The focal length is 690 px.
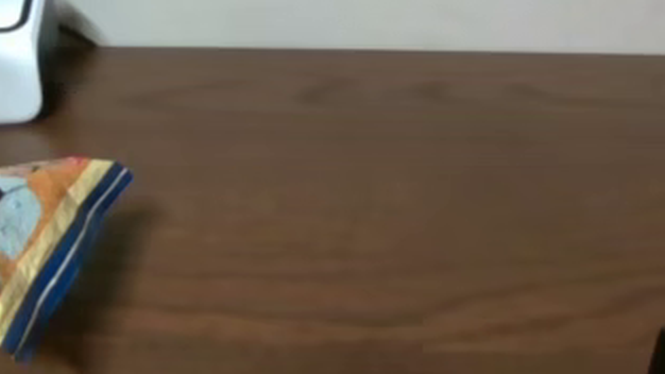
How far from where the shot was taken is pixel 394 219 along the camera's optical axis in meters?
0.408

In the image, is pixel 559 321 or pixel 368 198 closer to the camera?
pixel 559 321

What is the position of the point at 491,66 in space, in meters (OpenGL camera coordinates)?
(0.133, 0.102, -0.590)

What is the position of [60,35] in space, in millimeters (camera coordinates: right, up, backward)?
(-242, 135, -590)

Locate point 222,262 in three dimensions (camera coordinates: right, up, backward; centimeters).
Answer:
(-6.0, -4.0, -37.0)

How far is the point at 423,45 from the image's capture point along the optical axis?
0.607 metres

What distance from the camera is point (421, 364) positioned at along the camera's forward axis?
0.319 m

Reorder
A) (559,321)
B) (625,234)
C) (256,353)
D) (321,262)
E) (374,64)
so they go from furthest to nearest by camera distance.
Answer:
(374,64)
(625,234)
(321,262)
(559,321)
(256,353)

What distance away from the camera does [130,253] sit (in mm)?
371

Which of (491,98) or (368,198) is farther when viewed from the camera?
(491,98)

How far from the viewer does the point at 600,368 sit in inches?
12.71

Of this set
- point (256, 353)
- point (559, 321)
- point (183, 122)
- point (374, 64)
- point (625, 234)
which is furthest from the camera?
point (374, 64)

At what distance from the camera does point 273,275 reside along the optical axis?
14.33 inches

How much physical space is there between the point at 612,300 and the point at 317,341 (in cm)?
15.2

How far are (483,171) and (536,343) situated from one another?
0.485ft

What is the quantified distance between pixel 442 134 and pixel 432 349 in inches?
7.91

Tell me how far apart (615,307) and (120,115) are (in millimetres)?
347

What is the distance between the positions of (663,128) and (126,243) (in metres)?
0.384

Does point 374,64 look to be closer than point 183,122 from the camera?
No

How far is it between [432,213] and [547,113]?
163 millimetres

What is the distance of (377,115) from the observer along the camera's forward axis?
51.1 centimetres

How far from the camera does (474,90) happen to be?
0.550 metres

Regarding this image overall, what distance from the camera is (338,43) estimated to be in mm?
604
